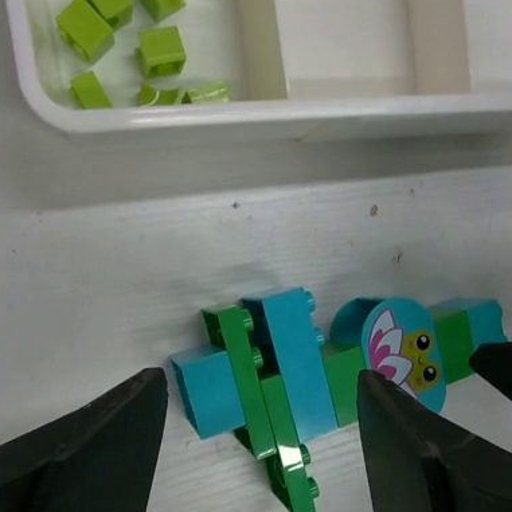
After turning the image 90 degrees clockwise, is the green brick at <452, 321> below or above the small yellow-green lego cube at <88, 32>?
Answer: below
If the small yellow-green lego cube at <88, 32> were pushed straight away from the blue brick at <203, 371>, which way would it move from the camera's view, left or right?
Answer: left
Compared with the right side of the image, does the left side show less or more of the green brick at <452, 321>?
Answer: less
